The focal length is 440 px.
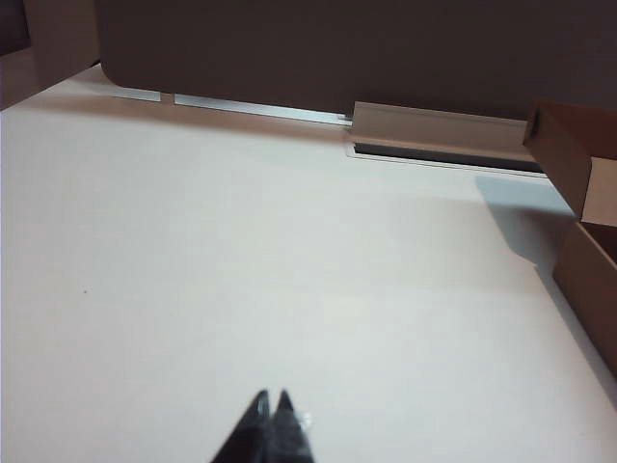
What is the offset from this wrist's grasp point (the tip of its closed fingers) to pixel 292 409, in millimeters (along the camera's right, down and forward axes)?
(-5, 70, 173)

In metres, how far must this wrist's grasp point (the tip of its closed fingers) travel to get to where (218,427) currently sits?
0.179

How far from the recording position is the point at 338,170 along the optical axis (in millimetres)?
598

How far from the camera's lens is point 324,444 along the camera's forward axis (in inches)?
9.85

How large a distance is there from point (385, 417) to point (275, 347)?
0.285ft

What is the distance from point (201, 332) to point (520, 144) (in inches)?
25.60

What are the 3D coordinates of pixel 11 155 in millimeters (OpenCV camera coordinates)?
(-358, -90, 514)

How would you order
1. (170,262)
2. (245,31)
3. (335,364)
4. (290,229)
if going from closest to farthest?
(335,364) < (170,262) < (290,229) < (245,31)

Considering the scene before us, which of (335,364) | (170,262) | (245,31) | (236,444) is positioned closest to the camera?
(236,444)

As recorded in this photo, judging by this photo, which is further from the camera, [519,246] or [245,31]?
[245,31]

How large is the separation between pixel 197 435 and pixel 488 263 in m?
0.318

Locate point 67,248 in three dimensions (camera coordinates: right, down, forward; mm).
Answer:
(-214, 13, 377)

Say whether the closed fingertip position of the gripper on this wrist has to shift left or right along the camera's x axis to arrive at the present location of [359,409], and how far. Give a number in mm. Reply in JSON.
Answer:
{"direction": "right", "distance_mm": 36}

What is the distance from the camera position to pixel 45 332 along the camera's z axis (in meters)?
0.295

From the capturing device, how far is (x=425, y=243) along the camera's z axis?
0.458 m

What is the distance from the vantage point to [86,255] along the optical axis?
37.2cm

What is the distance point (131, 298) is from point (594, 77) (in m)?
0.748

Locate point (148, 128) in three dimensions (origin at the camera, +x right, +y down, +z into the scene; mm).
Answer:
(-245, -152, 641)

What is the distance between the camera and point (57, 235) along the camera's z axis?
1.281 ft

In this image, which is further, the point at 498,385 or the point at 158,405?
the point at 498,385

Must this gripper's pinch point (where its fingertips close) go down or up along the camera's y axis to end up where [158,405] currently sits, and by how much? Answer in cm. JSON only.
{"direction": "down", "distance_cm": 6.4}

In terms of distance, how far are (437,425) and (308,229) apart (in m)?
0.236

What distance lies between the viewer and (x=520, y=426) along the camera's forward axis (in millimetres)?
277

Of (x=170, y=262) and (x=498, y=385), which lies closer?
(x=498, y=385)

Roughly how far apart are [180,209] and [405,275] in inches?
9.36

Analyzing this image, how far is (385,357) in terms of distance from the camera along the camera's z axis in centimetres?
31.4

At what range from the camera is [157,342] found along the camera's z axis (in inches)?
11.79
